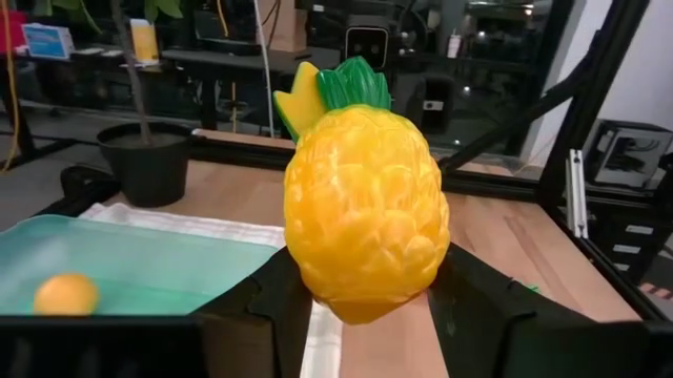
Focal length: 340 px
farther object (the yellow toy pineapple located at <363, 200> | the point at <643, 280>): point at <643, 280>
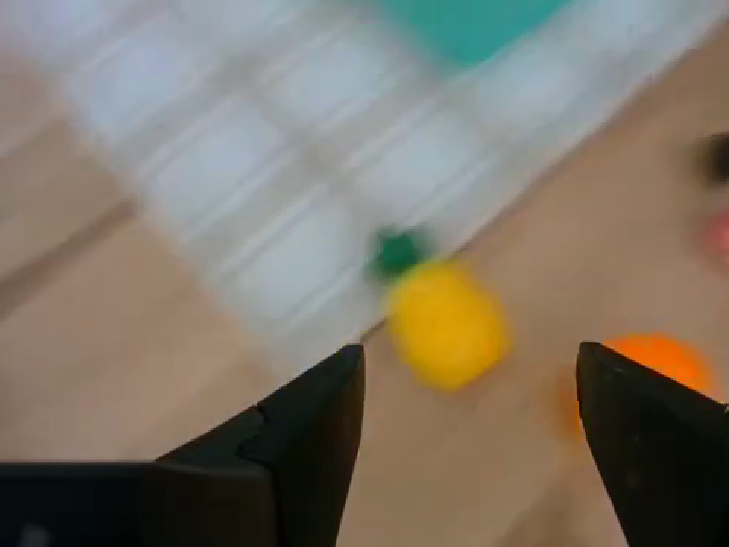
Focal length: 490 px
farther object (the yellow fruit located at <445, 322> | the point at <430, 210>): point at <430, 210>
